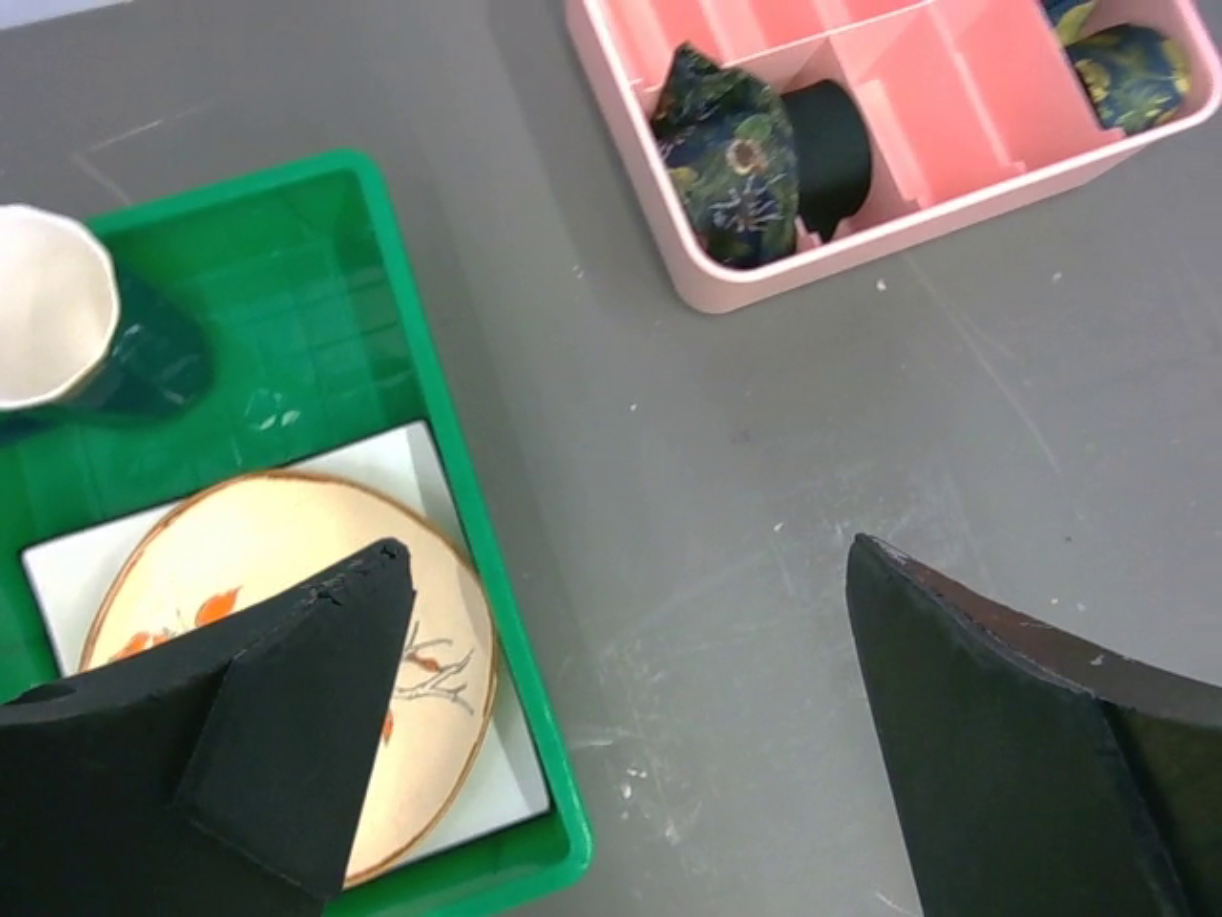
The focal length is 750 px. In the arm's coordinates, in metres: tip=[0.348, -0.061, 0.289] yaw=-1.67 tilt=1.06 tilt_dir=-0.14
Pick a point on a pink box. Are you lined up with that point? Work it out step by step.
Pink box: at (965, 86)
Going straight down, the gripper lands at: (599, 583)
Gap right in the image ≈ 0.201 m
Gap up in the image ≈ 0.269 m
Image right, in the arm's axes = (cos(yaw), sin(yaw)) = (cos(-1.67), sin(-1.67)) = (-0.099, -0.995)
Image up, in the arm's axes = (-sin(yaw), cos(yaw)) = (0.995, -0.099)
Move = gap right · image right + gap up · image up = 0.201 · (-0.099, -0.995) + 0.269 · (0.995, -0.099) = (0.248, -0.227) m
New position = tip + move = (0.348, -0.061) + (0.248, -0.227) = (0.596, -0.288) m
Length of the move = √(0.248² + (-0.227)²) = 0.336 m
Lined up (within 0.02 m)? 0.336 ≥ 0.02, so no
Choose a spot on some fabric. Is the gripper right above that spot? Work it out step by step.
Fabric: at (722, 128)
Going straight down, the gripper lands at: (599, 583)
Gap right in the image ≈ 0.059 m
Gap up in the image ≈ 0.222 m
Image right, in the arm's axes = (cos(yaw), sin(yaw)) = (cos(-1.67), sin(-1.67)) = (-0.099, -0.995)
Image up, in the arm's axes = (-sin(yaw), cos(yaw)) = (0.995, -0.099)
Move = gap right · image right + gap up · image up = 0.059 · (-0.099, -0.995) + 0.222 · (0.995, -0.099) = (0.215, -0.081) m
New position = tip + move = (0.348, -0.061) + (0.215, -0.081) = (0.563, -0.142) m
Length of the move = √(0.215² + (-0.081)²) = 0.230 m
Lined up (within 0.02 m)? 0.230 ≥ 0.02, so no
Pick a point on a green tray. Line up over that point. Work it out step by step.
Green tray: at (287, 258)
Going straight down, the gripper lands at: (599, 583)
Gap right in the image ≈ -0.180 m
Gap up in the image ≈ 0.182 m
Image right, in the arm's axes = (cos(yaw), sin(yaw)) = (cos(-1.67), sin(-1.67)) = (-0.099, -0.995)
Image up, in the arm's axes = (-sin(yaw), cos(yaw)) = (0.995, -0.099)
Move = gap right · image right + gap up · image up = -0.180 · (-0.099, -0.995) + 0.182 · (0.995, -0.099) = (0.199, 0.161) m
New position = tip + move = (0.348, -0.061) + (0.199, 0.161) = (0.547, 0.100) m
Length of the move = √(0.199² + 0.161²) = 0.256 m
Lined up already (within 0.02 m)? 0.256 ≥ 0.02, so no
